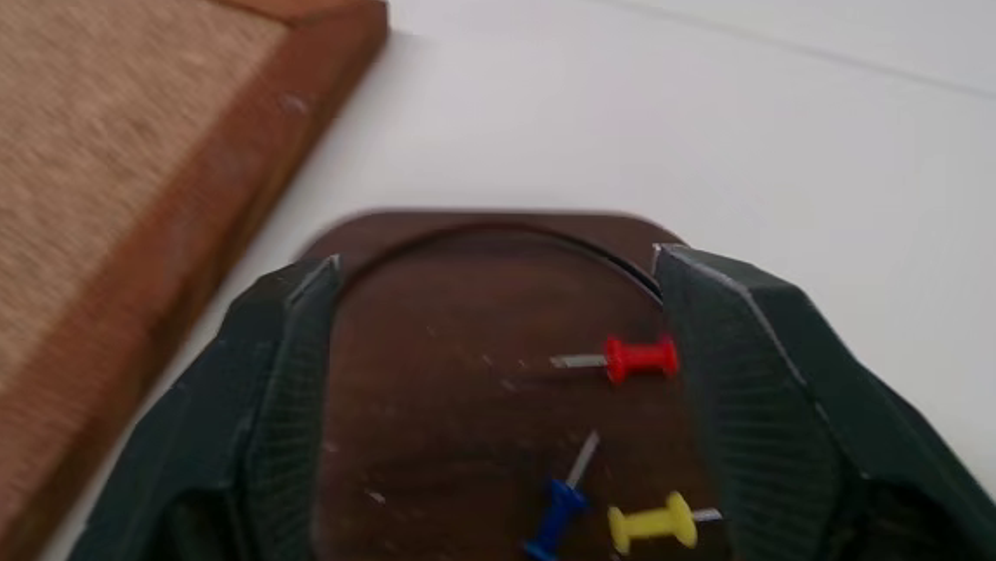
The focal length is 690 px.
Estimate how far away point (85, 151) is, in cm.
16.1
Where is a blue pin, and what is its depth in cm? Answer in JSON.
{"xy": [554, 530], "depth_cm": 12.1}
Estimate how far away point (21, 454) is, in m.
0.121
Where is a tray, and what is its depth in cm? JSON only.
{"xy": [476, 481], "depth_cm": 12.5}
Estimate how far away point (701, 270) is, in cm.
8.9
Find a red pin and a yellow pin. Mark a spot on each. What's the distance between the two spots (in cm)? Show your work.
Red pin: at (635, 355), depth ~ 13.5 cm
Yellow pin: at (653, 527), depth ~ 12.0 cm
Gap in the image plane ~ 2.7 cm
Depth gap = 13.5 - 12.0 = 1.5 cm
Straight-line distance = sqrt(gap in the image plane**2 + depth gap**2) = sqrt(2.7**2 + 1.5**2) = 3.1 cm
